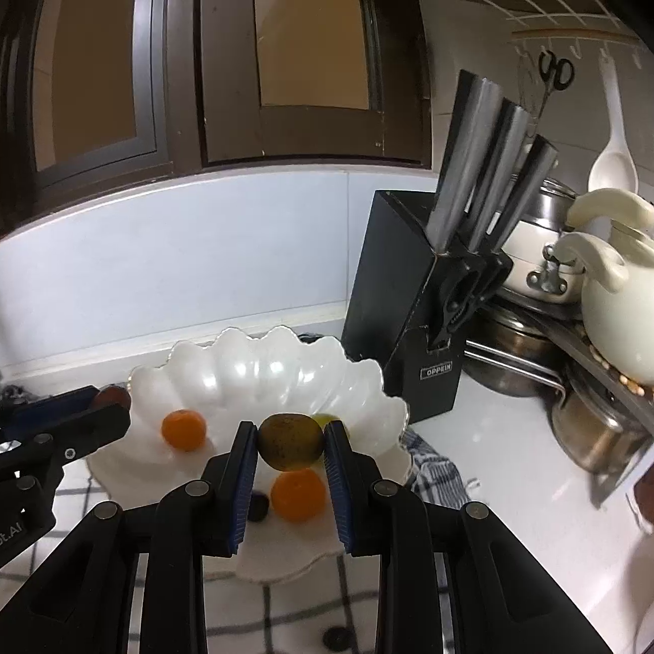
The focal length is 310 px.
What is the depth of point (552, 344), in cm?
27.5
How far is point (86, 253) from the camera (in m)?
0.312
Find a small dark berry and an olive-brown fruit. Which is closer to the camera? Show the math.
Small dark berry: at (258, 507), depth ≈ 22.6 cm
Olive-brown fruit: at (290, 441), depth ≈ 11.2 cm
Comparison: 11.2 < 22.6
Answer: olive-brown fruit
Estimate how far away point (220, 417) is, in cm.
33.6
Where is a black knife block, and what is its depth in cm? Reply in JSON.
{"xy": [424, 322], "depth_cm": 26.0}
